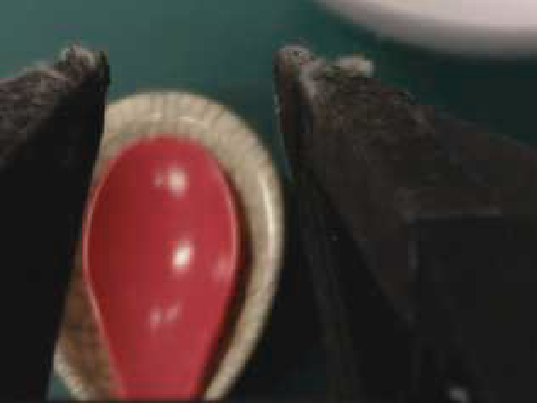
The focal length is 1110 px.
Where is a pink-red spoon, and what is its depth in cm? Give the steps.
Pixel: (162, 227)
Opposite edges: (86, 273), (240, 264)
Apparent size = sqrt((240 - 86)^2 + (273 - 264)^2) = 154 px
Physical size ≈ 3.7 cm
Distance = focal length * physical size / apparent size = 1110 * 3.7 / 154 = 26.7 cm
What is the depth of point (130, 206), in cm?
27.5
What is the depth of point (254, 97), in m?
0.32
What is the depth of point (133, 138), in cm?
27.8
